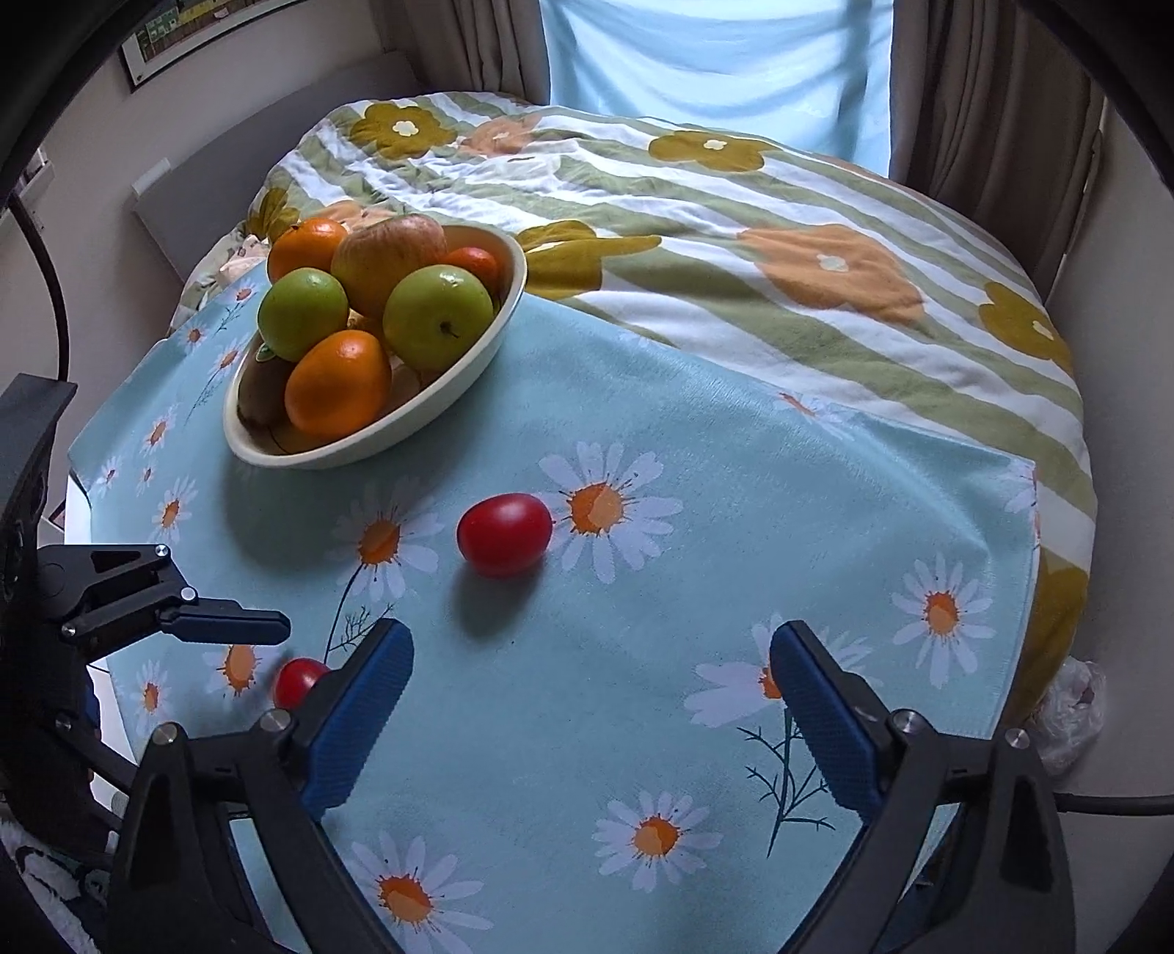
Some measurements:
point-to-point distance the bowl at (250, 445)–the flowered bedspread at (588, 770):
22.4 cm
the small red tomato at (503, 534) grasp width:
3.5 cm
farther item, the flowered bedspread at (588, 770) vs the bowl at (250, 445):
the bowl
